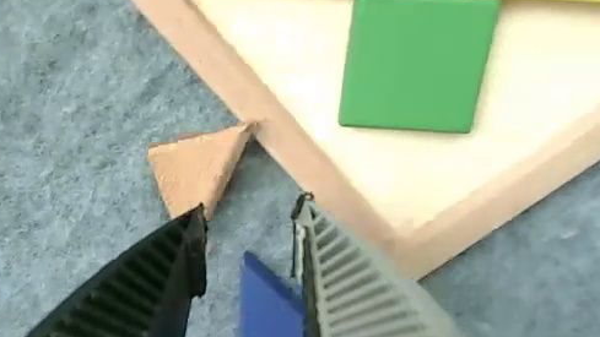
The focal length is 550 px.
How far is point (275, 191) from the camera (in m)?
0.17
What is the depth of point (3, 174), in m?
0.17
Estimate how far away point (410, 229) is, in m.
0.17
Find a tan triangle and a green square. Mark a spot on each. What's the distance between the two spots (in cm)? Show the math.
Tan triangle: at (194, 166), depth ≈ 15.5 cm
Green square: at (417, 44), depth ≈ 14.0 cm
Gap in the image plane ≈ 6.5 cm
Depth gap = 15.5 - 14.0 = 1.5 cm
Straight-line distance = sqrt(gap in the image plane^2 + depth gap^2) = sqrt(6.5^2 + 1.5^2) = 6.7 cm
